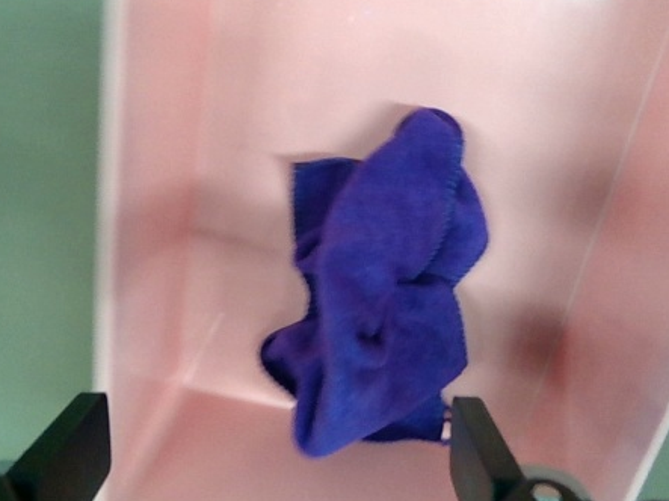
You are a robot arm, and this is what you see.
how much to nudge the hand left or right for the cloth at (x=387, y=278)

Looks like 1.6 inches right.

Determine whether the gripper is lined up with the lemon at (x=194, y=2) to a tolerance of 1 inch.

The camera can't see the lemon from here.

